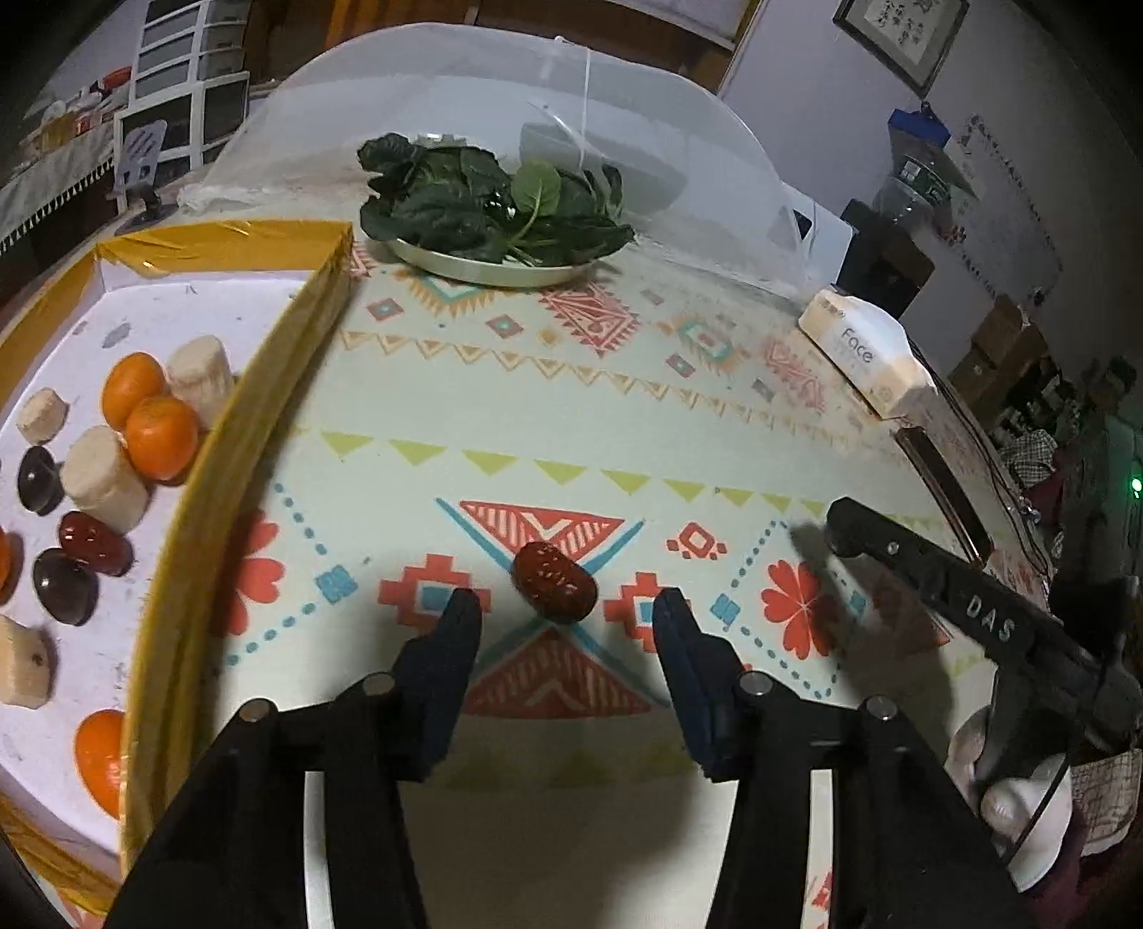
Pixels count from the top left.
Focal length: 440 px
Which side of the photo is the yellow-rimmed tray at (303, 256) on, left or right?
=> left
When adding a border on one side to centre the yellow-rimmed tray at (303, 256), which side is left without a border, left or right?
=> right
